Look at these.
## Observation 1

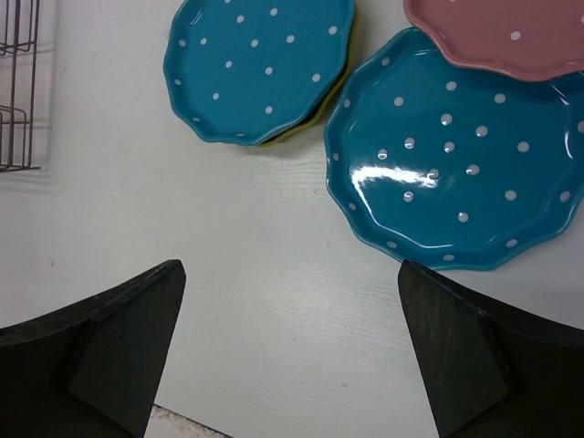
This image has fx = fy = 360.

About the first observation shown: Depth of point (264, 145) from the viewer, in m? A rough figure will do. It's about 0.33 m away.
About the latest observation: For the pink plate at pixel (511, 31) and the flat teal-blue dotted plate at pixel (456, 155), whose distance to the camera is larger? The flat teal-blue dotted plate lies farther out.
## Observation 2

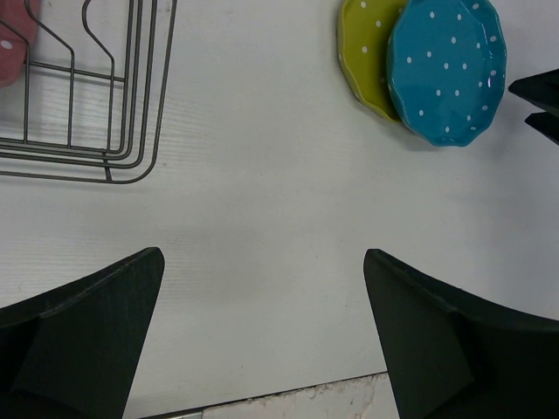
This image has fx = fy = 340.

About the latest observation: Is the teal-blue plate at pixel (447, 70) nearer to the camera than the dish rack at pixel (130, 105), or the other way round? Going with the dish rack.
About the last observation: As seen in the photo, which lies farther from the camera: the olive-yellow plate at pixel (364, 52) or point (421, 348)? The olive-yellow plate at pixel (364, 52), by depth.
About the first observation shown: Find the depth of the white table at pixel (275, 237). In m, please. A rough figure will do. Maybe 0.36 m.
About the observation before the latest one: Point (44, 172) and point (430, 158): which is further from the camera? I think point (44, 172).
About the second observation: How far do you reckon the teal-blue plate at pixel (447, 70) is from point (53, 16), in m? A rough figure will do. Around 0.43 m.
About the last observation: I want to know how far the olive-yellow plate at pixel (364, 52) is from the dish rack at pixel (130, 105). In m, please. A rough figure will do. Roughly 0.27 m in a straight line.
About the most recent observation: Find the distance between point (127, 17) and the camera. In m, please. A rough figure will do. I'd estimate 0.30 m.
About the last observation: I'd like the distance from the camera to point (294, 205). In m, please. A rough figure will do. Close to 0.40 m.
